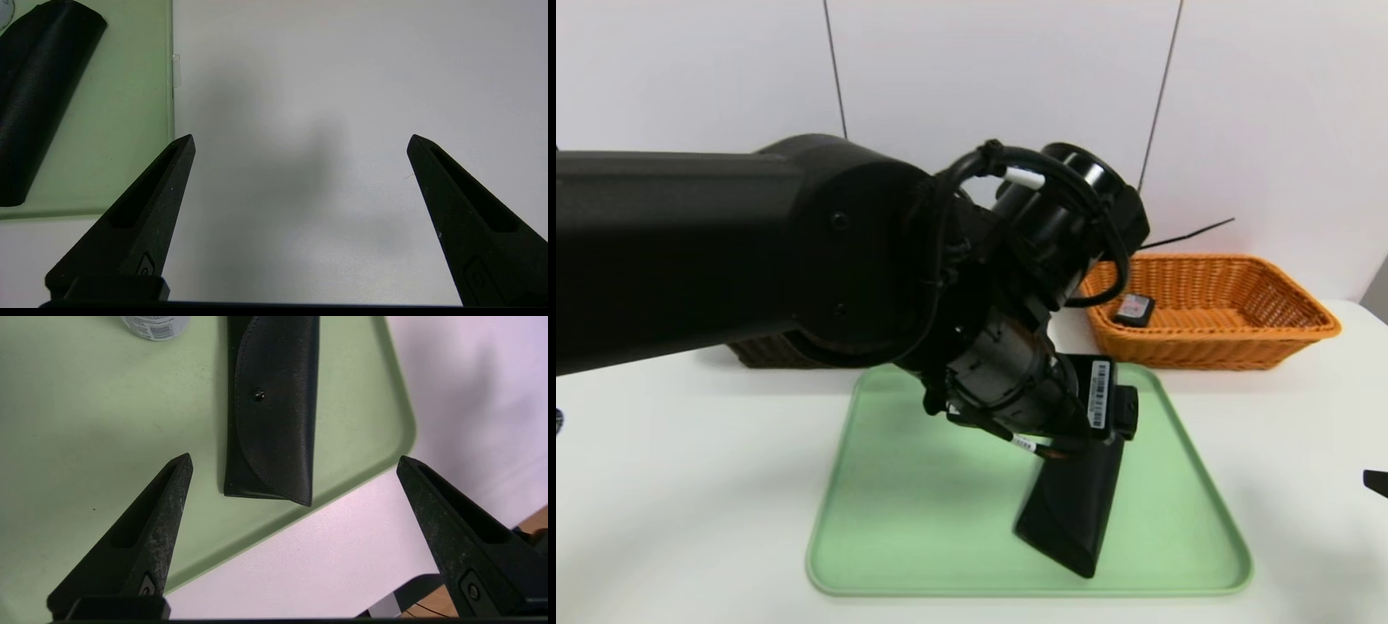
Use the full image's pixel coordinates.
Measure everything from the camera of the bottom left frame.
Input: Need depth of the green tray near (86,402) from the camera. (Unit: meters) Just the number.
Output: 0.201
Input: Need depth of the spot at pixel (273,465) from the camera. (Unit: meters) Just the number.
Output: 0.212
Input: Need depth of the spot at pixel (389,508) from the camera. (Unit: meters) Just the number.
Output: 0.296
